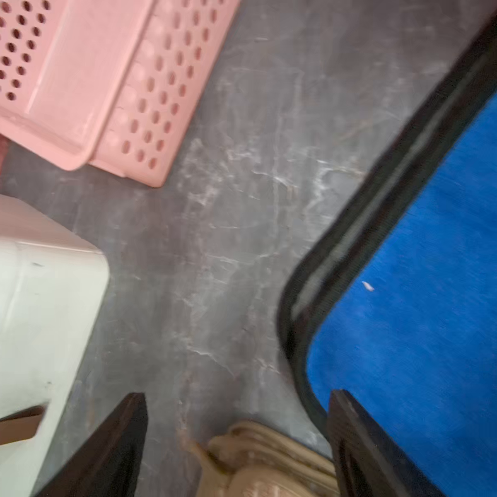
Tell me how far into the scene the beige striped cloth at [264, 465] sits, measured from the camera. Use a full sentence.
Relative to the camera, the beige striped cloth at [264, 465] sits at a depth of 6.7 inches.
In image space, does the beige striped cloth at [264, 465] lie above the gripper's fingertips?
No.
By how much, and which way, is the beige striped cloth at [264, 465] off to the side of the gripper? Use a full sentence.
The left/right displacement of the beige striped cloth at [264, 465] relative to the tool tip is 0.6 inches right.
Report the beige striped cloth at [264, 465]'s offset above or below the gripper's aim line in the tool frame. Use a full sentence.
From the hand camera's perspective, the beige striped cloth at [264, 465] is offset from the gripper centerline by 3.9 inches down.
